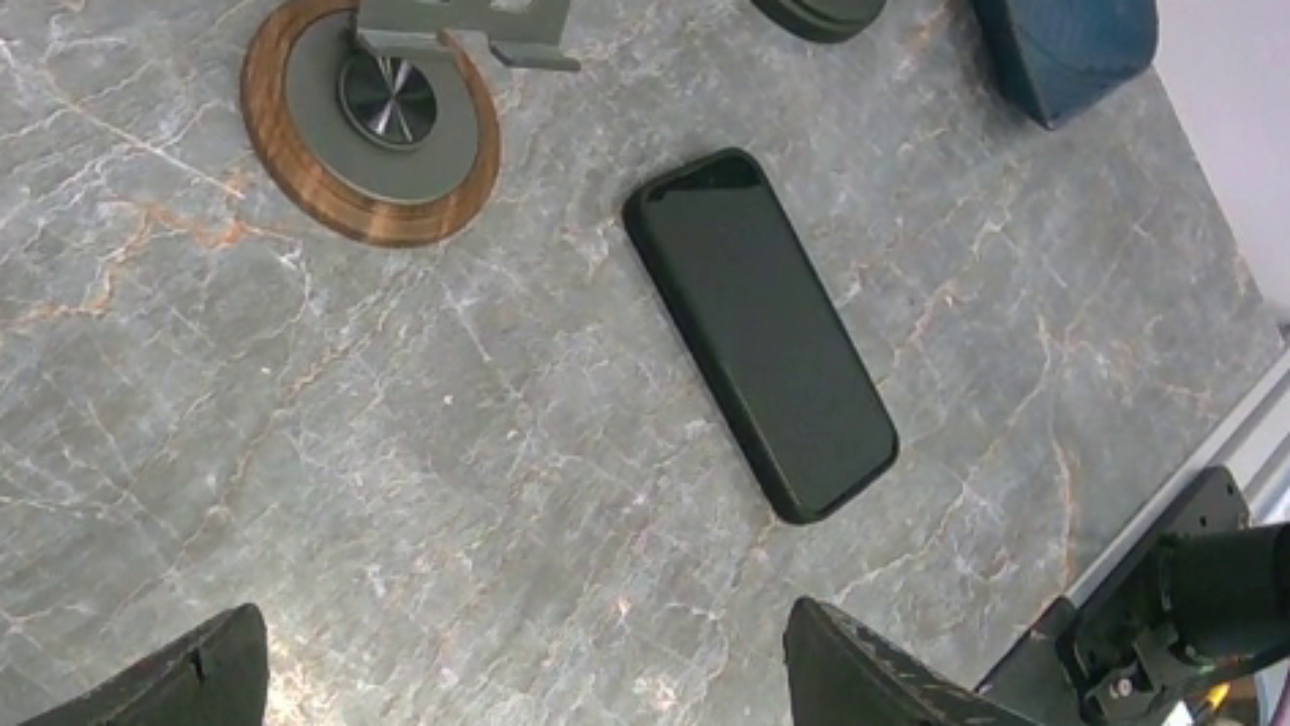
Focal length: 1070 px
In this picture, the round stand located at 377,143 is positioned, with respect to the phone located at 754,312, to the left.
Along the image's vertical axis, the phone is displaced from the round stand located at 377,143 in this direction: down.
